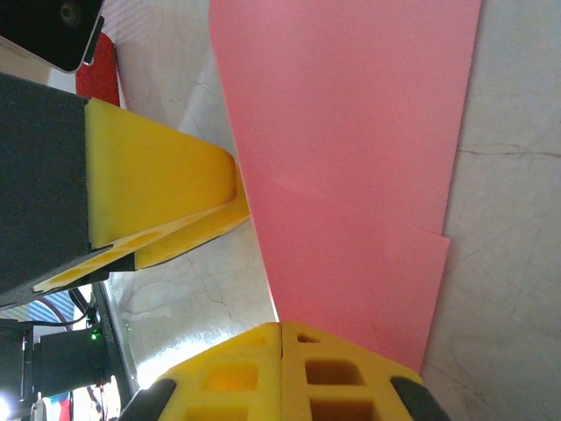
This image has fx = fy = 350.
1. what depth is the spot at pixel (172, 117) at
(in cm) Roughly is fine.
23 cm.
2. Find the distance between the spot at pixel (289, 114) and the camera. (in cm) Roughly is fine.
13 cm.
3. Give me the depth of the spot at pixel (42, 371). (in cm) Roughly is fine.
34 cm.
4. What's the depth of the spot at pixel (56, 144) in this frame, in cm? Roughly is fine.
8 cm.
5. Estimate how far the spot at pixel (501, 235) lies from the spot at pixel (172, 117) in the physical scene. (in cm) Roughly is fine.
21 cm.
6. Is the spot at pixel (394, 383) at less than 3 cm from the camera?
No.
